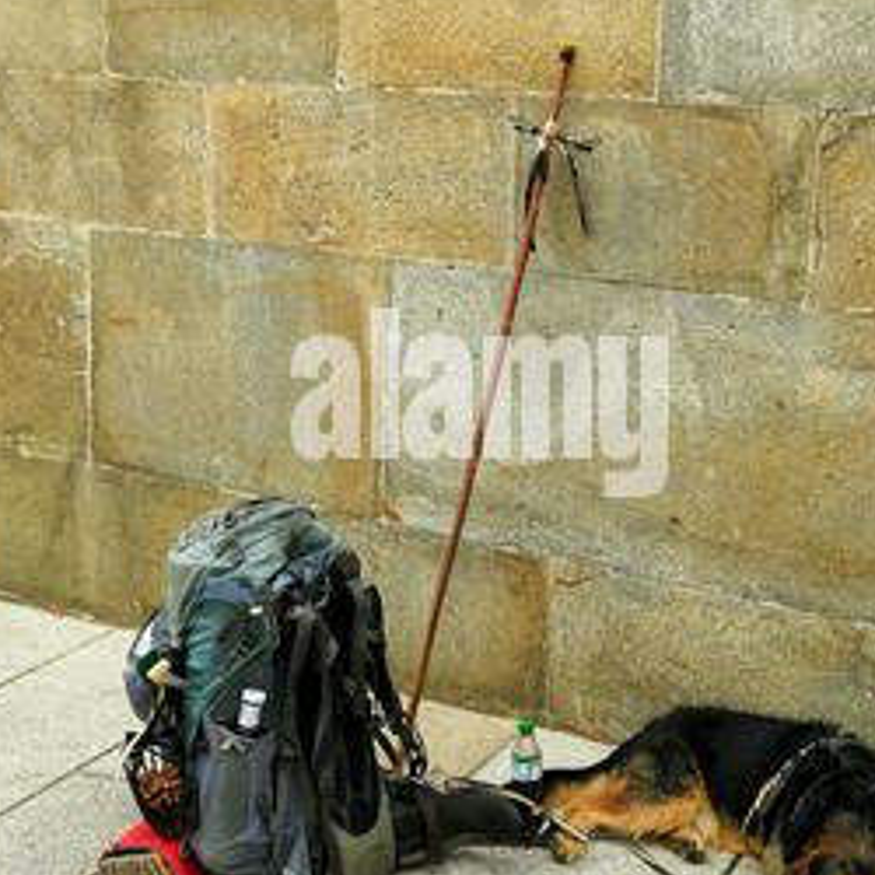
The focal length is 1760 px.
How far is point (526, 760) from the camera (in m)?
4.879
